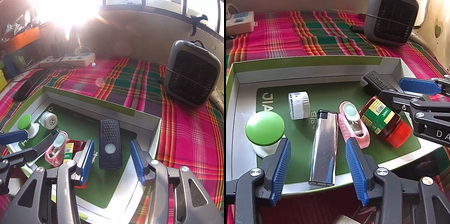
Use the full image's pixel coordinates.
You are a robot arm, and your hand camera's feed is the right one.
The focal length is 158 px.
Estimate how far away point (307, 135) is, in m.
0.156
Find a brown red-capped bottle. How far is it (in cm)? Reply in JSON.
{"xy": [384, 122], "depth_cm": 14.5}
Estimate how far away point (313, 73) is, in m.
0.202
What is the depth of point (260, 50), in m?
0.243
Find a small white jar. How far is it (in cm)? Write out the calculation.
Pixel: (299, 104)
Edge pixels: (298, 92), (301, 119)
Size in pixels = sqrt((301 - 298)^2 + (119 - 92)^2) = 27 px
Physical size: about 2.7 cm
Distance from the camera = focal length * physical size / size in pixels = 158 * 2.7 / 27 = 15.8 cm
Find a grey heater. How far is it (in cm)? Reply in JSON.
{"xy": [391, 17], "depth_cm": 26.5}
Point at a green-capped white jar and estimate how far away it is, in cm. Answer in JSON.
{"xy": [265, 129], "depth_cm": 11.9}
